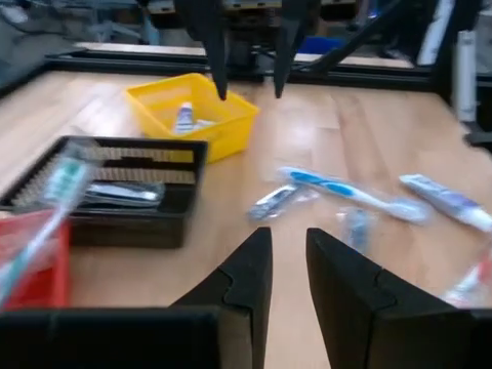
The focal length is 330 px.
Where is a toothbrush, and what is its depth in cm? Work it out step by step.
Pixel: (406, 209)
Opposite edges: (284, 175), (429, 215)
Size in the image = sqrt((429 - 284)^2 + (215 - 175)^2) = 150 px
True size ≈ 15.6 cm
Distance from the camera = focal length * true size / size in the image = 330 * 15.6 / 150 = 34.3 cm
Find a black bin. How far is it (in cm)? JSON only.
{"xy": [151, 160], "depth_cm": 34.2}
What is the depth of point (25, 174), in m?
0.28
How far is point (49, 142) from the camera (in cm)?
41.9
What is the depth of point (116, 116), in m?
0.48
